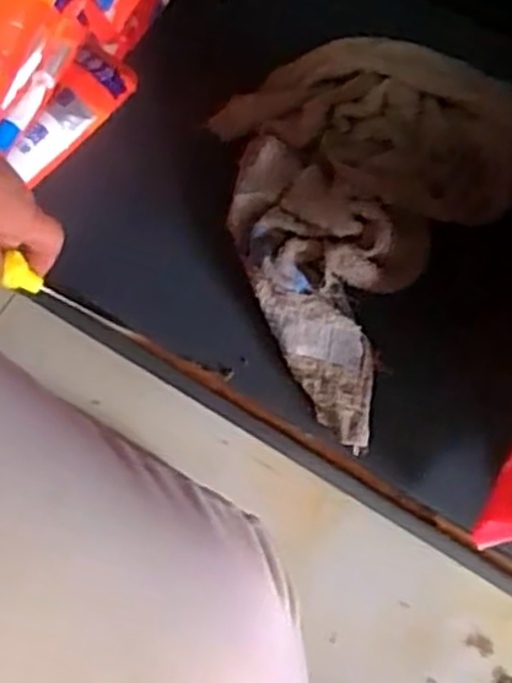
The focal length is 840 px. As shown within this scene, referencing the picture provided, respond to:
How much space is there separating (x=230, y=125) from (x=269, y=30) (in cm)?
17.0

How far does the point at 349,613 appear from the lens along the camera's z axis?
2.143 feet

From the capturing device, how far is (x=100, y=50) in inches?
24.05

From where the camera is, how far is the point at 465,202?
1.903 feet

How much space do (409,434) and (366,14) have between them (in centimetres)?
36.6

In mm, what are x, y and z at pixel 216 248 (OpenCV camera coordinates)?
(-29, -68, 607)

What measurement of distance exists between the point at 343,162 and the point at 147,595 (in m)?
0.343

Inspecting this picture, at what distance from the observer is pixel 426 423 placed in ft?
1.749

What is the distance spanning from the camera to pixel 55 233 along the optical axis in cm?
49.3

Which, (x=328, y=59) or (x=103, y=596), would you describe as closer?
(x=103, y=596)

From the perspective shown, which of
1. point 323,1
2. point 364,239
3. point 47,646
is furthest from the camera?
point 323,1

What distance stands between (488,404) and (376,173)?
161mm

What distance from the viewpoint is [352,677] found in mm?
639

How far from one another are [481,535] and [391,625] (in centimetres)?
20.1

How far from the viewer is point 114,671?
264 mm

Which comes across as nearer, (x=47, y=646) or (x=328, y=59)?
(x=47, y=646)

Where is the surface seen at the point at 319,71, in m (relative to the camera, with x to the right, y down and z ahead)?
(0.044, -0.187, 0.576)

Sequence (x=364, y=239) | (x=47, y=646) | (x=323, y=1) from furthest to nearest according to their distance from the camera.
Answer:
1. (x=323, y=1)
2. (x=364, y=239)
3. (x=47, y=646)

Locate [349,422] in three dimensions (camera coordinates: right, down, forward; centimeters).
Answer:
(5.6, 4.9, 52.3)

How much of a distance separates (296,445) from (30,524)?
0.294 meters

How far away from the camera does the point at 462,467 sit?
51.9 cm

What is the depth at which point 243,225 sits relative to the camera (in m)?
0.567
